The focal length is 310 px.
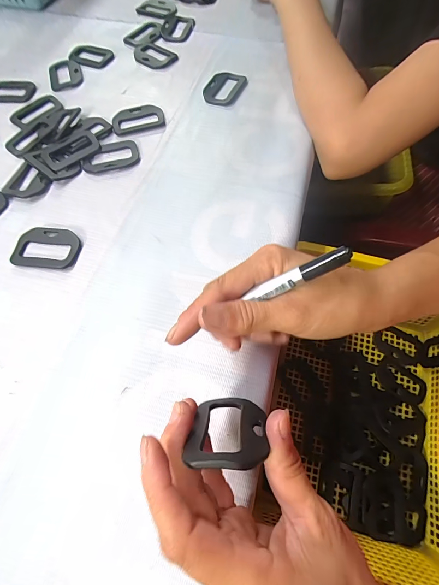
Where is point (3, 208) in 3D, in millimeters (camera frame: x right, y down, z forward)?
(-222, -86, 316)

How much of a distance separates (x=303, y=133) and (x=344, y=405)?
32.6 cm

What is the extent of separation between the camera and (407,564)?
0.288m

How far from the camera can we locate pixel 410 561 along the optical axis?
29.6 centimetres

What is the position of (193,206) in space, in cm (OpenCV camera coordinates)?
(-2.6, -8.7, 31.2)

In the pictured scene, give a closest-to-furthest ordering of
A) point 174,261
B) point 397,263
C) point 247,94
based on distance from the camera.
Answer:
point 397,263, point 174,261, point 247,94

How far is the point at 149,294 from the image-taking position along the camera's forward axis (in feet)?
0.881

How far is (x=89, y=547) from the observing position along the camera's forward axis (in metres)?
0.189

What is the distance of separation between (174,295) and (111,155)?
7.48 inches

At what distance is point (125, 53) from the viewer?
433mm

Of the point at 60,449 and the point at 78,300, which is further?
the point at 78,300

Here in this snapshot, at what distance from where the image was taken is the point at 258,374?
23.0 cm

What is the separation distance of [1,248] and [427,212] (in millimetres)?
647

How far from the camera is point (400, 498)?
1.105 ft

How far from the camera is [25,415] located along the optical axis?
22.7 centimetres

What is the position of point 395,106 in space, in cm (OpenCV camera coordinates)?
(16.9, -17.8, 29.6)

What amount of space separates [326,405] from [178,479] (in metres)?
0.284

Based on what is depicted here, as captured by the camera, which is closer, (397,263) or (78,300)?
(397,263)

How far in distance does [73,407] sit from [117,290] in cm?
9.9

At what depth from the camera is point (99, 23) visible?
0.473 metres

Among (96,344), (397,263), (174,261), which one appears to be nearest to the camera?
(397,263)

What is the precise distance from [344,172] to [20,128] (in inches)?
15.12

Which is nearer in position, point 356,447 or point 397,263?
point 397,263
